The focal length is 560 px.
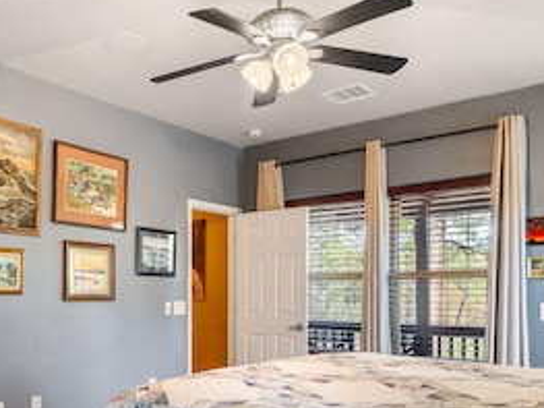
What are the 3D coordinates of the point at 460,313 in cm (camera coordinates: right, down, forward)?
(136, 87, 466)

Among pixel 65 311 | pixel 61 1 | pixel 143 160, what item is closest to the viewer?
pixel 61 1

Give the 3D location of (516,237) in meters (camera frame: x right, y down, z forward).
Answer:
(1.60, 0.28, 4.42)

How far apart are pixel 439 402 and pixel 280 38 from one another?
1654 mm

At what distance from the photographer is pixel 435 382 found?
7.26 ft

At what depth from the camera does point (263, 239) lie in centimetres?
537

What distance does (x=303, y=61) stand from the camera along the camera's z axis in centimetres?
255

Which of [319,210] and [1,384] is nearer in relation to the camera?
[1,384]

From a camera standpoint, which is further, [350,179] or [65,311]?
[350,179]

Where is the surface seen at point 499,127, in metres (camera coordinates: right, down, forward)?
(1.51, -0.48, 4.63)

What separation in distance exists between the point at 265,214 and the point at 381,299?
4.27 ft

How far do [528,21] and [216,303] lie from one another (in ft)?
12.8

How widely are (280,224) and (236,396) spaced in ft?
12.1

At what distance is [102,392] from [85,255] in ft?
3.45

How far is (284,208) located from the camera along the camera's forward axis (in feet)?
17.9

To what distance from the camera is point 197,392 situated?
65.9 inches

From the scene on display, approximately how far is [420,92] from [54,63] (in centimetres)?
260

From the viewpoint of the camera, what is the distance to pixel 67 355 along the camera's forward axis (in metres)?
3.65

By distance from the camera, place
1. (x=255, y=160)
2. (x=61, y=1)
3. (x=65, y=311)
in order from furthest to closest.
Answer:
(x=255, y=160), (x=65, y=311), (x=61, y=1)

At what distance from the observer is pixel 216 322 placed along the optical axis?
629 centimetres

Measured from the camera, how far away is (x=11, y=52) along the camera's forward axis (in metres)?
3.32

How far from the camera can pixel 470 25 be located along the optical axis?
360 cm

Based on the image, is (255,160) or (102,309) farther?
(255,160)
